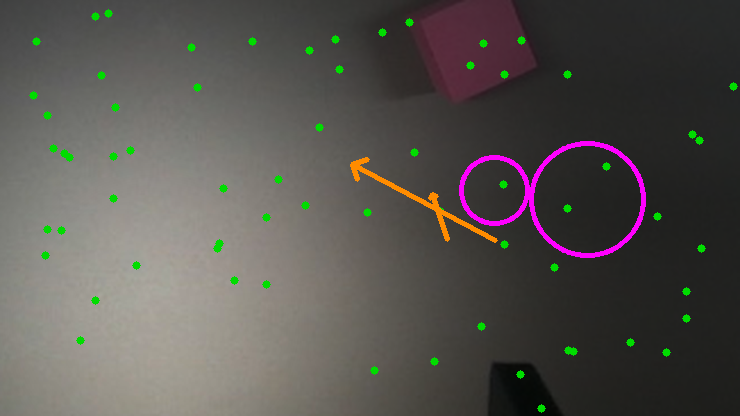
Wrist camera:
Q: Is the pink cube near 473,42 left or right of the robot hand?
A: right
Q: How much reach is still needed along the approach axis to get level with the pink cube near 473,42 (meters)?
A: 0.41 m
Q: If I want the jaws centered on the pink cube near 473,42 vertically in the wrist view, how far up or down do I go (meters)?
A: up 0.05 m
